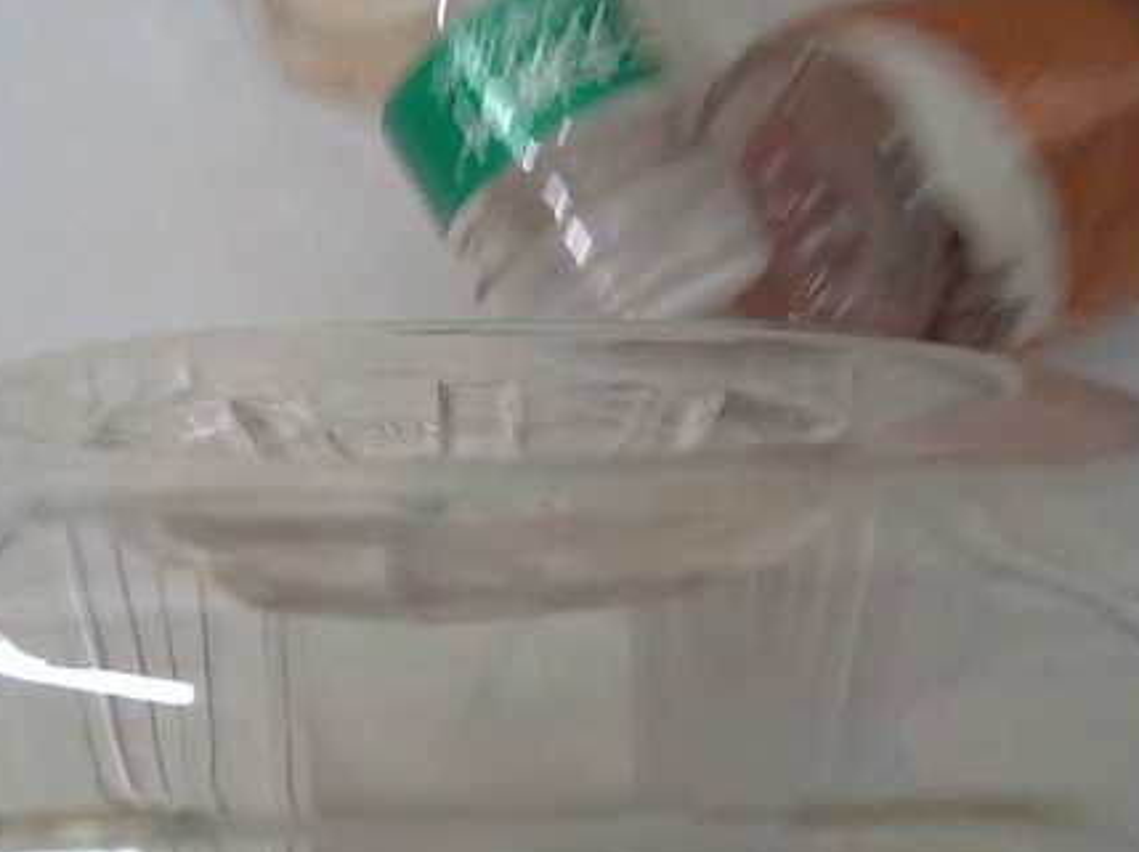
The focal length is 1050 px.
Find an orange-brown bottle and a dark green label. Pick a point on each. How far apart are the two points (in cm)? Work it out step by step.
Orange-brown bottle: at (1007, 160), depth ≈ 13.0 cm
Dark green label: at (553, 46), depth ≈ 13.6 cm
Gap across the image ≈ 5.9 cm
Depth gap = 13.6 - 13.0 = 0.6 cm
Straight-line distance = √(gap across the image² + depth gap²) = √(5.9² + 0.6²) = 5.9 cm
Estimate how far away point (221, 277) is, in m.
0.17
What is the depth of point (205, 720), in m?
0.16
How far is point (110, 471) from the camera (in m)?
0.17
